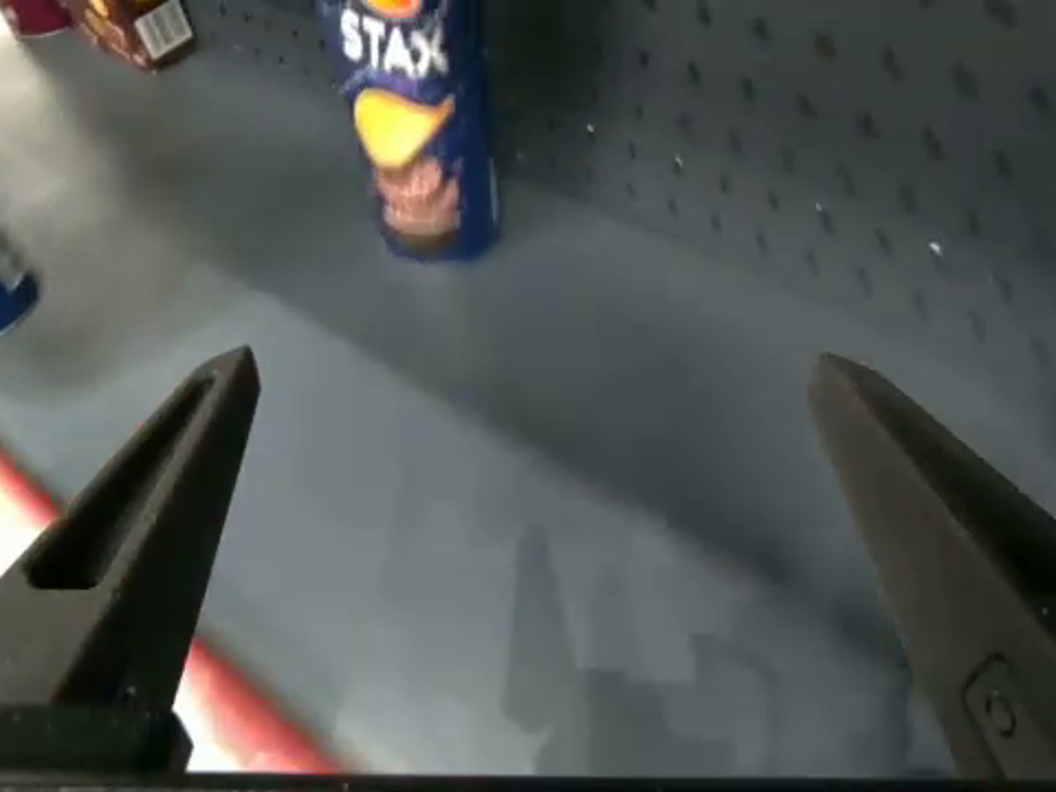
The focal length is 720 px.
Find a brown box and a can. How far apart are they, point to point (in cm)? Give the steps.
Brown box: pixel (150, 42), depth ≈ 50.1 cm
Can: pixel (405, 42), depth ≈ 28.1 cm
Gap across the image ≈ 23.2 cm
Depth gap = 50.1 - 28.1 = 22.0 cm
Total distance = sqrt(gap across the image^2 + depth gap^2) = sqrt(23.2^2 + 22.0^2) = 32.0 cm
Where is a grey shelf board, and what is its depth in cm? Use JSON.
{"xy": [542, 581], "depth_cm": 28.2}
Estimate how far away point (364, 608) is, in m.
0.284
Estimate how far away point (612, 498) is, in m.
0.299
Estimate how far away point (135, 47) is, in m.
0.505
